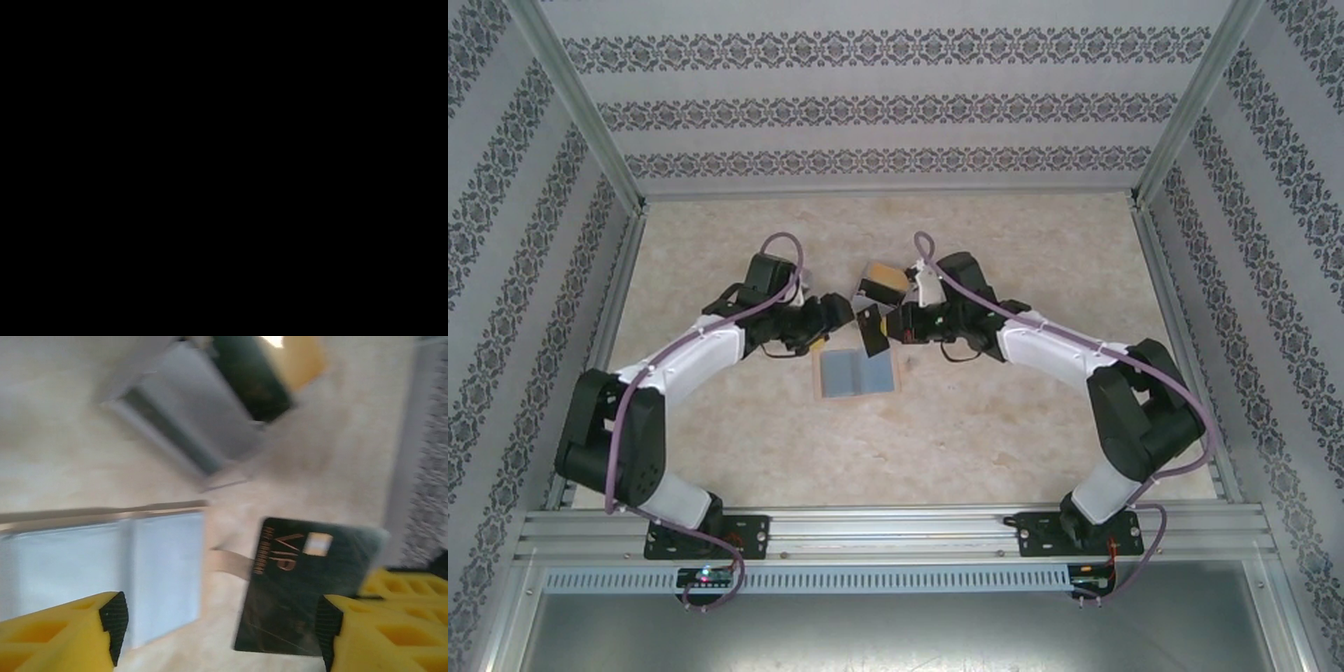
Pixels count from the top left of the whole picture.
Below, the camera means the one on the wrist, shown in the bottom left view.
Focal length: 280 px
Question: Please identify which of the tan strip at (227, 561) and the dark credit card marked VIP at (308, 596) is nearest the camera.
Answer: the dark credit card marked VIP

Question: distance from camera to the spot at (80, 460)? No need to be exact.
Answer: 0.16m

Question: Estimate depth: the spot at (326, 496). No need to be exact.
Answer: 0.39m

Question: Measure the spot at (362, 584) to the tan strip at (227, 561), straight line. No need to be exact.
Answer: 0.15m

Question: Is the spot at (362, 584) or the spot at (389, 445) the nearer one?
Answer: the spot at (362, 584)

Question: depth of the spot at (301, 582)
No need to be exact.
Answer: 0.12m

